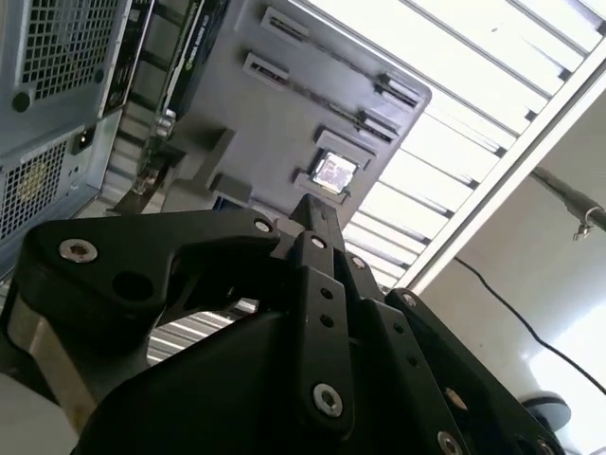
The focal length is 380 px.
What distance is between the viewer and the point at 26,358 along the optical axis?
72 mm

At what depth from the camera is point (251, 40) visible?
30.6 cm

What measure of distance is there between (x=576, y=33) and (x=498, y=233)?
0.921 meters

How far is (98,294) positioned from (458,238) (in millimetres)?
409

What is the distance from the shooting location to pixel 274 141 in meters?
0.352

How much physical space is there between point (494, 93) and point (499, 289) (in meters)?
1.106

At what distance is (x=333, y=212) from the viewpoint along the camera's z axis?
0.516ft

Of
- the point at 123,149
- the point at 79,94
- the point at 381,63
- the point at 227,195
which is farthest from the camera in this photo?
the point at 123,149

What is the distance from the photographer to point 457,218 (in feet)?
1.322

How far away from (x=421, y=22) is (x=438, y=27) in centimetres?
1.5

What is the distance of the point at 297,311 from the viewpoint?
82mm

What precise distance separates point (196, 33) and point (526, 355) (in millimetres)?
1907

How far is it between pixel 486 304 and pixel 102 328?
160.6cm

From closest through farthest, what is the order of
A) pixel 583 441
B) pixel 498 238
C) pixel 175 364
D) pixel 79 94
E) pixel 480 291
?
pixel 175 364, pixel 79 94, pixel 498 238, pixel 480 291, pixel 583 441

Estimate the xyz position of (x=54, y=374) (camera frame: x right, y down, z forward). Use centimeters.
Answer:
(-4.4, 2.6, 6.6)

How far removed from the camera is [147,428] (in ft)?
0.171

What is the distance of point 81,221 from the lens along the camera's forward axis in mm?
78

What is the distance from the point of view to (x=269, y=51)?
1.016 feet

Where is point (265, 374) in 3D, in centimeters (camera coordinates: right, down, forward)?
(-0.7, 2.8, 7.1)

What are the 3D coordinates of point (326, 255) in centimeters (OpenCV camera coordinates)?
(0.7, 0.9, 11.4)

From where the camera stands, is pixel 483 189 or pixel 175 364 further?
pixel 483 189

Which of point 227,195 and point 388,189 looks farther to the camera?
point 388,189

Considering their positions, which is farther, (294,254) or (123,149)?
(123,149)
